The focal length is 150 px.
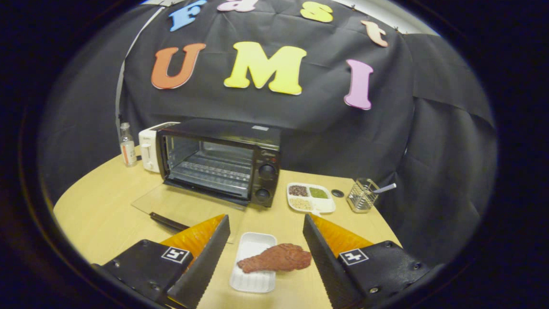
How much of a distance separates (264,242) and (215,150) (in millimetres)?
445

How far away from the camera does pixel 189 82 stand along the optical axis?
582 millimetres

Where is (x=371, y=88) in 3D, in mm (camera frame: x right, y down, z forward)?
(507, -395, 612)

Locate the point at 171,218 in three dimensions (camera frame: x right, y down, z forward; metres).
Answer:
(-0.252, 0.181, 0.285)

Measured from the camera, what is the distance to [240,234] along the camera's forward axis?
303 millimetres

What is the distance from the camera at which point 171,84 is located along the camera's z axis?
56.6cm

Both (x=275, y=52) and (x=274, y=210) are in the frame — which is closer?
(x=274, y=210)

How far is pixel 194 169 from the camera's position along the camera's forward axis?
448 millimetres

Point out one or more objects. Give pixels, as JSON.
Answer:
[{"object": "white tray", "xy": [252, 274]}, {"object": "table", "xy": [98, 212]}]

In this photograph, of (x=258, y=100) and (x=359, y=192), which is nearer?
(x=359, y=192)

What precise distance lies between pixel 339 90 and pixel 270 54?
377 mm

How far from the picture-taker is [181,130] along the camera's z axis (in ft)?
1.16

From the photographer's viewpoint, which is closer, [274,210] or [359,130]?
[274,210]

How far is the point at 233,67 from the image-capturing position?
1.910ft

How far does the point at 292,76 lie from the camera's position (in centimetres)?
61.2

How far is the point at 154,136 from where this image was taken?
1.253 ft

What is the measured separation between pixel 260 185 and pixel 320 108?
0.51 metres

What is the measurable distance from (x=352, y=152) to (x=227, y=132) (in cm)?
64.3
